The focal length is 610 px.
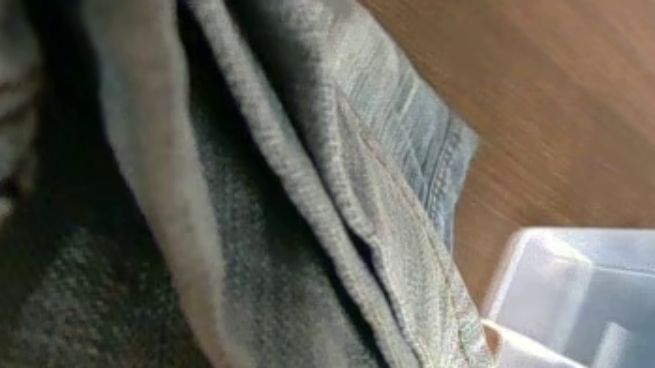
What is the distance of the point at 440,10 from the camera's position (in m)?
0.326

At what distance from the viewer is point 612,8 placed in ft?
1.292

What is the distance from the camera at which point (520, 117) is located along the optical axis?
359mm

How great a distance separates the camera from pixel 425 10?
12.65 inches

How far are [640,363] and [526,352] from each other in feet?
0.215

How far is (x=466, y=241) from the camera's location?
13.52 inches

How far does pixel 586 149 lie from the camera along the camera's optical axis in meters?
0.390

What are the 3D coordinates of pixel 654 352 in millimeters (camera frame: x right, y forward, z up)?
(144, 254, -74)

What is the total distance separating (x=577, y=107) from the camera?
38.3 cm

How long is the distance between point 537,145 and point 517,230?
53 mm

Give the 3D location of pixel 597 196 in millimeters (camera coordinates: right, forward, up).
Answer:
(182, 400, -8)

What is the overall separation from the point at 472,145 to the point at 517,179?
0.043 metres

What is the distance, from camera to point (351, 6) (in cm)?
28.9

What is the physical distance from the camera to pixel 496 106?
34.9cm

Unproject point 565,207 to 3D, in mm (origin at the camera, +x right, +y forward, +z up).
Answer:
(154, 384, -15)
